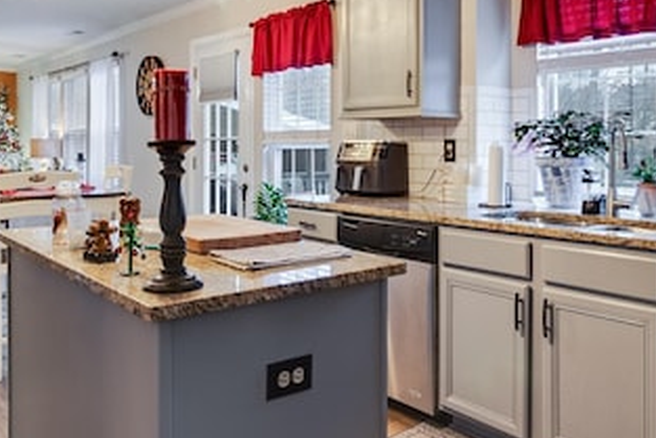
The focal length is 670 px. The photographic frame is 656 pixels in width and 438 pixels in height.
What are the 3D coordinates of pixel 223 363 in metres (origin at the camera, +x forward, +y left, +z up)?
(1.49, 0.23, -0.31)

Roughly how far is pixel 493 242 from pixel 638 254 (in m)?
0.57

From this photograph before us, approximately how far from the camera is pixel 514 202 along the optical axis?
11.2ft

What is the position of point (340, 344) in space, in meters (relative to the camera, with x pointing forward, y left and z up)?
(1.69, -0.03, -0.31)

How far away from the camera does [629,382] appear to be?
89.3 inches

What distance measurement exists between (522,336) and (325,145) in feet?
7.41

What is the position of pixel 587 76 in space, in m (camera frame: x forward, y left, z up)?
(3.25, -1.28, 0.71)

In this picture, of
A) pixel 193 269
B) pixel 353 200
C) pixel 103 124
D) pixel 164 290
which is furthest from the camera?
pixel 103 124

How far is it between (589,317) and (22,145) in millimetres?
8757

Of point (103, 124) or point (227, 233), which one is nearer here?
point (227, 233)

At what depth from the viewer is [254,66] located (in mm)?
4730

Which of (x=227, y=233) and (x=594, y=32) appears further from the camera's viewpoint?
(x=594, y=32)

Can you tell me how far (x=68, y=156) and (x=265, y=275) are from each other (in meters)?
7.26

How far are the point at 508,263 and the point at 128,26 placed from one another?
5.14 meters

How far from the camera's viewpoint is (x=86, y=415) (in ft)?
5.82

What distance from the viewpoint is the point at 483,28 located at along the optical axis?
3.36 metres

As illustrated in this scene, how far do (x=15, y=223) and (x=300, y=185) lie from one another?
237 cm

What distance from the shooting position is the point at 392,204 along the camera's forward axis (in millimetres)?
3303

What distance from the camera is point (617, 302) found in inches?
89.2

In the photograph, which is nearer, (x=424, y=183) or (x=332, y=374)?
(x=332, y=374)

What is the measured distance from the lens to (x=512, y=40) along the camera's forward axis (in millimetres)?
3488

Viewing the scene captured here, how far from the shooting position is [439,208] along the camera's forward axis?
313 centimetres

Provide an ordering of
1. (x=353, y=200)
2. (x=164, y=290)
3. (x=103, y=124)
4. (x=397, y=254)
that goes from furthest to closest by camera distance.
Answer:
1. (x=103, y=124)
2. (x=353, y=200)
3. (x=397, y=254)
4. (x=164, y=290)
